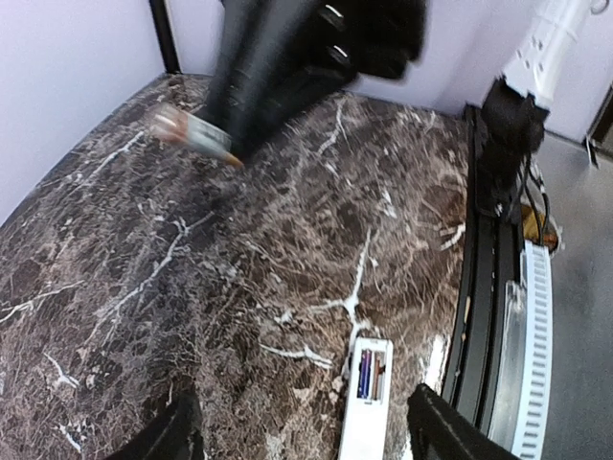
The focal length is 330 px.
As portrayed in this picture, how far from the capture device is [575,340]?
271 mm

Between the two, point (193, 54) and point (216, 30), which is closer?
point (216, 30)

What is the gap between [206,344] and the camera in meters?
0.305

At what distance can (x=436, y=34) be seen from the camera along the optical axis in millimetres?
504

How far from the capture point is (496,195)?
1.306 ft

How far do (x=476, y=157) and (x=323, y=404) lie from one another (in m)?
0.420

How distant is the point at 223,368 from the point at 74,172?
45.3 cm

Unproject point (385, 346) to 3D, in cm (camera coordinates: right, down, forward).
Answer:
(7.9, 10.5, 28.0)

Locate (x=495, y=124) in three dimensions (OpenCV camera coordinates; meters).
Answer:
(0.250, -0.136, 0.350)

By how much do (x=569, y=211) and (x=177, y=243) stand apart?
57.0 cm

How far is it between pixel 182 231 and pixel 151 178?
0.129 meters

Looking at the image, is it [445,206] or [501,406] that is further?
[445,206]

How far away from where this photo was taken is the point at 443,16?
472mm

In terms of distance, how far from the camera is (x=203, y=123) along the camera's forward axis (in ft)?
0.299

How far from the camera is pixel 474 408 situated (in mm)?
248

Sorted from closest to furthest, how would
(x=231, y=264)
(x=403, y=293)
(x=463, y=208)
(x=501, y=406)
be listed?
(x=501, y=406) → (x=403, y=293) → (x=231, y=264) → (x=463, y=208)

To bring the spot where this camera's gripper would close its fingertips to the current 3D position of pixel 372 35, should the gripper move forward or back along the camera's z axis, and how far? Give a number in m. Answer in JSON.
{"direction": "forward", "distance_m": 0.028}

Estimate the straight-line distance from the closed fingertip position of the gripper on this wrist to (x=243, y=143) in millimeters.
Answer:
86

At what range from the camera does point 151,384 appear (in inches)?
10.95

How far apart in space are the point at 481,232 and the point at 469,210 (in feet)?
0.126

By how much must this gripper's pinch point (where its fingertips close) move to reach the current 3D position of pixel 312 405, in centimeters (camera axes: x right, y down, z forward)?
(1.0, 10.2, 17.4)

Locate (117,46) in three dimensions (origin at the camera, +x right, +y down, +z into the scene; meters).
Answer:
(-0.412, -0.420, 0.589)

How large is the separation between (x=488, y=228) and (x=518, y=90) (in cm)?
18.1

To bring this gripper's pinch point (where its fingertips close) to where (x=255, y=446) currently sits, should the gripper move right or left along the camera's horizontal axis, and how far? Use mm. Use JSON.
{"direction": "left", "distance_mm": 40}

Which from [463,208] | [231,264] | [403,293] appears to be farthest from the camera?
[463,208]

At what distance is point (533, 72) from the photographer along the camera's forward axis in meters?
0.286
